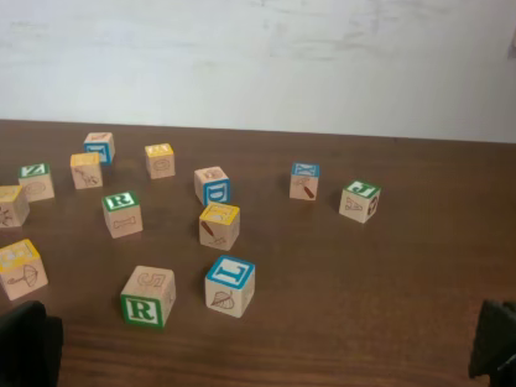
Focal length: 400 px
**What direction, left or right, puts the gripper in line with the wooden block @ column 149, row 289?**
Left.

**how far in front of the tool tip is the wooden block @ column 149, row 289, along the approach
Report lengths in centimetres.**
~16 cm.

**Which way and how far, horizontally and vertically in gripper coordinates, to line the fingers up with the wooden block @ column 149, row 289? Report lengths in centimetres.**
Left by 7 cm, down by 12 cm.

